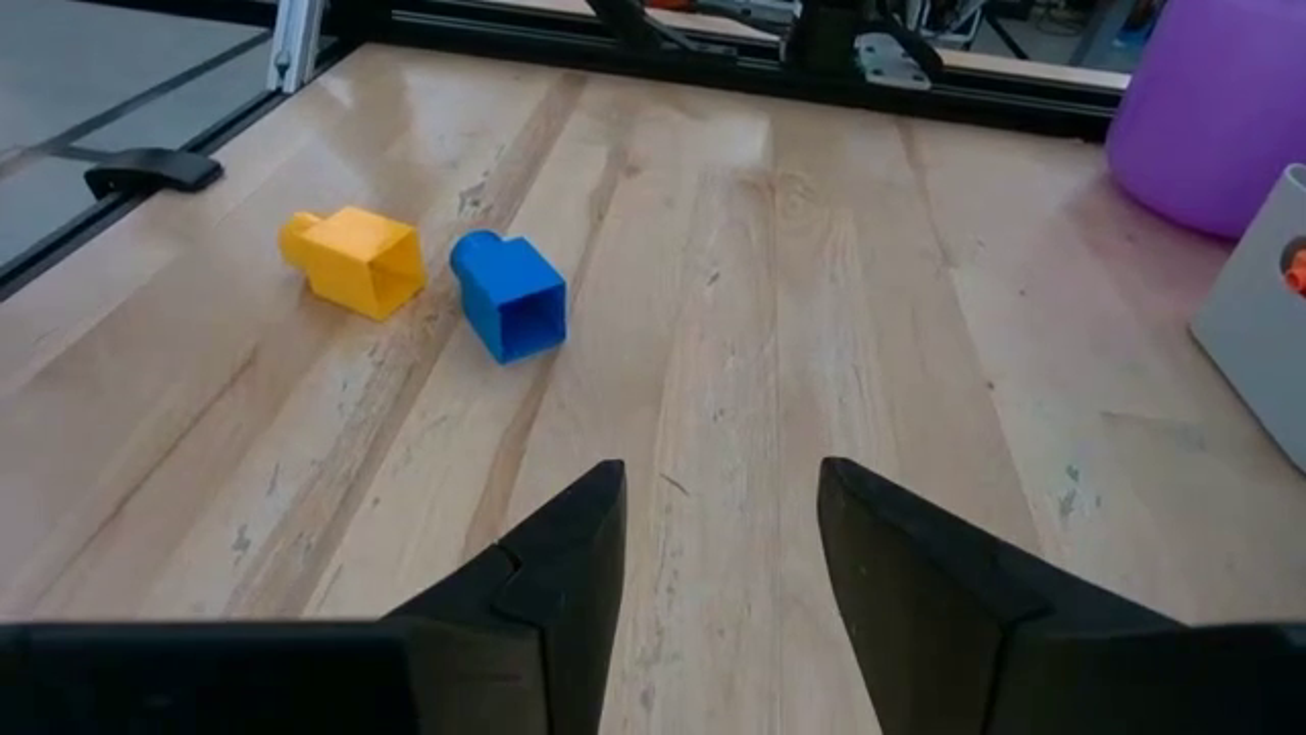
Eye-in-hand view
the yellow brick at pixel (360, 260) how wide
Use inches. Return JSON.
=> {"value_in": 1.7}
how far apart the blue brick at pixel (509, 299) and the yellow brick at pixel (360, 260)
Use inches. Return JSON.
=> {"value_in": 2.6}
